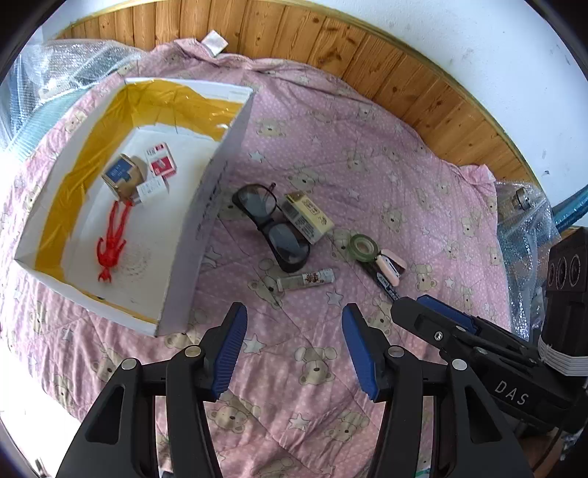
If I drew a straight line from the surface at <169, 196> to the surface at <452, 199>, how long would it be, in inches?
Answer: approx. 25.0 inches
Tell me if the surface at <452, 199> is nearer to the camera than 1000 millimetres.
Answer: yep
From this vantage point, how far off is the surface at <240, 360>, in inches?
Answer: approx. 9.9 inches
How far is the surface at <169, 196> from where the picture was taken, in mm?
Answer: approx. 290 millimetres
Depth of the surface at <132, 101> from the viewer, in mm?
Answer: approx. 241 millimetres
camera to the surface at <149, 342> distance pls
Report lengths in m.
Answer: approx. 0.223 metres
